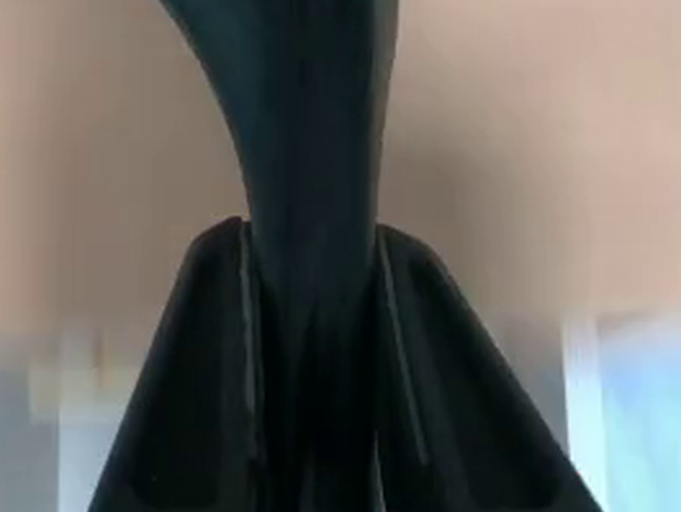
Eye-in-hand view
In this picture, how far from the camera is the surface at (70, 106)?
a) 0.127 meters b) 0.186 meters
b)
If I'm looking through this camera, how far away is the surface at (132, 147)?
a) 0.185 meters b) 0.367 meters
a)
Please compute the straight-line distance between the surface at (70, 106) and the surface at (409, 119).
a) 0.133 meters b) 0.234 meters c) 0.411 meters d) 0.076 meters
d)
Depth reading at the surface at (612, 243)?
a) 0.322 meters b) 0.055 meters c) 0.099 meters d) 0.179 meters
d)
What's the spatial distance between the surface at (530, 93) and the surface at (481, 176)?
a) 0.010 meters b) 0.082 meters c) 0.041 meters d) 0.020 meters
d)
Guess how far the surface at (409, 119) is from the lens.
a) 0.185 meters b) 0.308 meters
a)
